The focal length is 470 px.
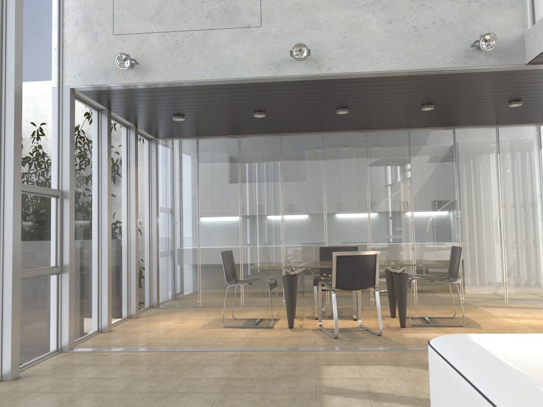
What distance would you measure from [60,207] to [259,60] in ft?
8.19

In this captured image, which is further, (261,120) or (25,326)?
(261,120)

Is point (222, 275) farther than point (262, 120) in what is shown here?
Yes

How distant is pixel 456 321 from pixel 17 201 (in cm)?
497

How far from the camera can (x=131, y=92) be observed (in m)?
5.10

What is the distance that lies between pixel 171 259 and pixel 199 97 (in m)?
3.07

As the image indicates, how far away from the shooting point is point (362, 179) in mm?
7272

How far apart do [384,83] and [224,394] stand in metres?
3.46

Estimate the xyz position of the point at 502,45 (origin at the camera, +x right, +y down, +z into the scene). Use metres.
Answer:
(2.23, -1.53, 4.53)

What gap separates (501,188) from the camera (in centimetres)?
715

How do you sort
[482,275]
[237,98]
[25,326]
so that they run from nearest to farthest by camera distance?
[25,326]
[237,98]
[482,275]

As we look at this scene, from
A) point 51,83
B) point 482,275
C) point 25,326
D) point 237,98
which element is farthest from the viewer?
point 482,275

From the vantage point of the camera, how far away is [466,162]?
7.17m

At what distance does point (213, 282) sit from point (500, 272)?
436cm

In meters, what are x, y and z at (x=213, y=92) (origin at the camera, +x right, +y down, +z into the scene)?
(-0.64, -1.22, 5.17)

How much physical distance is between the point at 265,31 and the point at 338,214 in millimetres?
3386

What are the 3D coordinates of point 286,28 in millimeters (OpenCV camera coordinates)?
(151, -1756, 4712)

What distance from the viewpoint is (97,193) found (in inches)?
223

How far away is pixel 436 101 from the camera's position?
5.74 meters

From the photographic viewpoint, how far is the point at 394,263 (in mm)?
5608

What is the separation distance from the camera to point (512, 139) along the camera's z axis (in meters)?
7.16

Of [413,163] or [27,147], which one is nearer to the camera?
[27,147]

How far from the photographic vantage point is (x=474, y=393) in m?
1.35
